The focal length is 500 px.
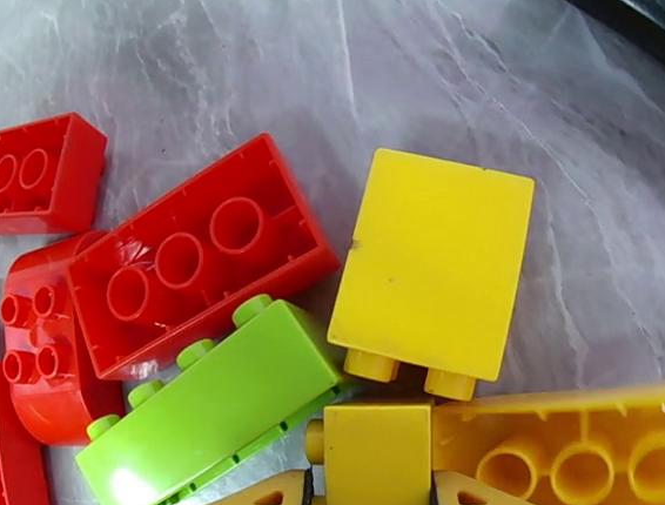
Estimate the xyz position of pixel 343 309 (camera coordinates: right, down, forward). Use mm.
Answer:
(2, 10, 90)

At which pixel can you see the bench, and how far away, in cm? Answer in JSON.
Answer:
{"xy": [236, 28], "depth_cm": 15.0}

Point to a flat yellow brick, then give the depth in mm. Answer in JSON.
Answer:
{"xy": [434, 263], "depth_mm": 89}

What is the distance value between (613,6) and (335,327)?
101 mm

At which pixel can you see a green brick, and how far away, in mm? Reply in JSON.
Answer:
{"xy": [207, 416], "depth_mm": 91}

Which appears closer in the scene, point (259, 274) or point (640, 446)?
point (640, 446)

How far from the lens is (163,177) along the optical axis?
14.2cm

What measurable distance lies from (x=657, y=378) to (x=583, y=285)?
3.2cm

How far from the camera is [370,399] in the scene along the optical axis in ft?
0.297

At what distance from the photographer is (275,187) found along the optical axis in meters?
0.112

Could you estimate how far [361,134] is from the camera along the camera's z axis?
0.432 ft

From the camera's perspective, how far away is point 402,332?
87 millimetres

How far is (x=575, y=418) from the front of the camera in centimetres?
8.3

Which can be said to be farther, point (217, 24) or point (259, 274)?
point (217, 24)

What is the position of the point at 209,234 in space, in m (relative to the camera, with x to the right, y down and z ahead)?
(-0.029, -0.004, 0.116)

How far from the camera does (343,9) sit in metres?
0.143

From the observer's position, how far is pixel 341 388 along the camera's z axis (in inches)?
3.66

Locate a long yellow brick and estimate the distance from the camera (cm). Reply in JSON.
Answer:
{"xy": [589, 463], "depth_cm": 8.1}

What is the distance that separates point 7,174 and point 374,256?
126mm

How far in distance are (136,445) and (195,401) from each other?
0.73 inches

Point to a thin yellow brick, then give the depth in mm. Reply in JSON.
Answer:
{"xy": [377, 463], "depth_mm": 81}

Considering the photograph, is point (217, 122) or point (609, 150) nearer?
point (609, 150)
